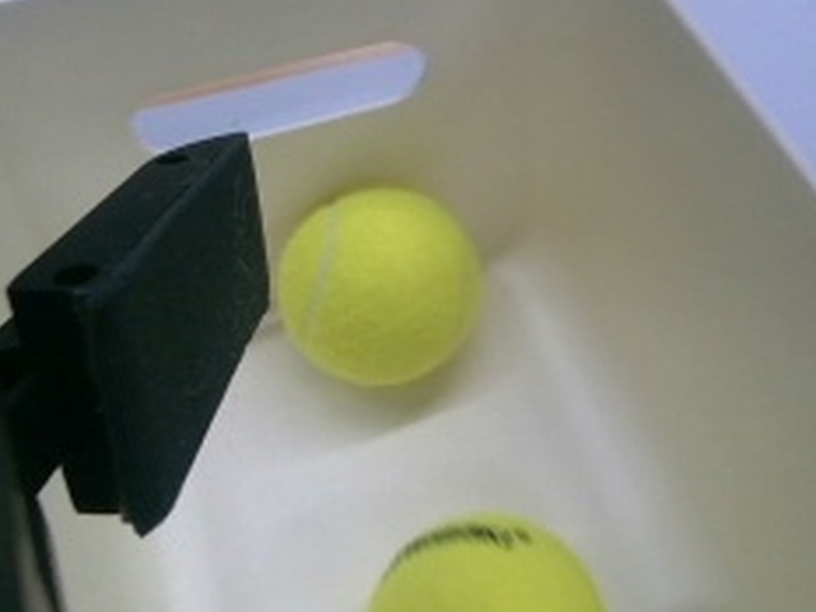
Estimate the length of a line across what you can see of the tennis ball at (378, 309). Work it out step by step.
Physical span ≈ 6.1 cm
Opposite edges: (378, 190), (378, 382)
Span in the image = 382 − 190 = 192 px
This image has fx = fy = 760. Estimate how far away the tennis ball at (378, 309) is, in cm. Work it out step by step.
Distance = focal length × physical span ÷ span in the image = 760 × 6.1 ÷ 192 = 24.1 cm
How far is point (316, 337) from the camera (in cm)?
23.5
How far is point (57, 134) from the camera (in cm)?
19.2
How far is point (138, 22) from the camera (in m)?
0.181
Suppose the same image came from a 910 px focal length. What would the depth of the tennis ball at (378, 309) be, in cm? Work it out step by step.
Distance = focal length × physical span ÷ span in the image = 910 × 6.1 ÷ 192 = 28.9 cm
